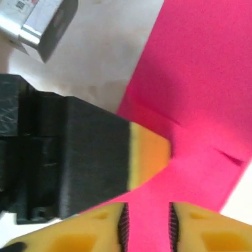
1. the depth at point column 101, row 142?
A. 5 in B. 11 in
A. 5 in
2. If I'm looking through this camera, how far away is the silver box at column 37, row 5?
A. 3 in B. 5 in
B. 5 in
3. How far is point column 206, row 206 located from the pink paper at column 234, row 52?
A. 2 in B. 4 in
B. 4 in
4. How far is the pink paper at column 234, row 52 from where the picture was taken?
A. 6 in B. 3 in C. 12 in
A. 6 in
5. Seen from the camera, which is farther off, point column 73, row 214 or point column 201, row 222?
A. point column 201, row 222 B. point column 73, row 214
B. point column 73, row 214
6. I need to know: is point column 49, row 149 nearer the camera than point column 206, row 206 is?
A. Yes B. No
A. Yes
